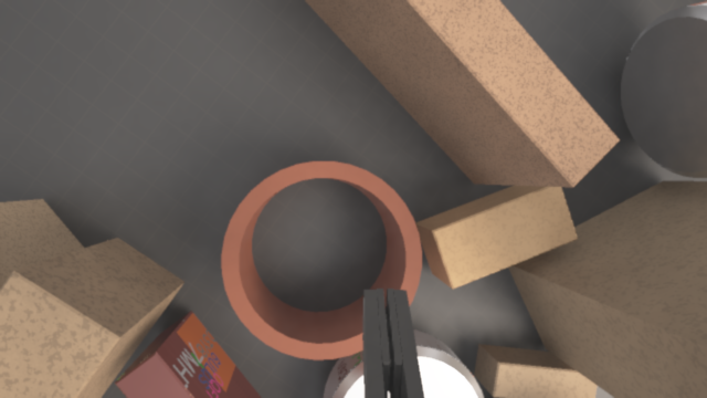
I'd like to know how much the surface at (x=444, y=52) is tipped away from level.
89°

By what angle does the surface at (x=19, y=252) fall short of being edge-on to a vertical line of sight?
0°

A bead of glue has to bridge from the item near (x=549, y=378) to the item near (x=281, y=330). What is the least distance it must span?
0.065 meters

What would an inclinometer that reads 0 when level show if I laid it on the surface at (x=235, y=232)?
1°

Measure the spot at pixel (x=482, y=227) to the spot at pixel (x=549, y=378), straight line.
0.094 meters

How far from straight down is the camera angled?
7°

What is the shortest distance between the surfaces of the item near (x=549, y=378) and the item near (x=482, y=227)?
0.050 meters

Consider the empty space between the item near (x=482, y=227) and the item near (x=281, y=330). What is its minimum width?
0.010 meters

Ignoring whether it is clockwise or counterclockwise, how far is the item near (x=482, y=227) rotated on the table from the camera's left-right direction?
20°

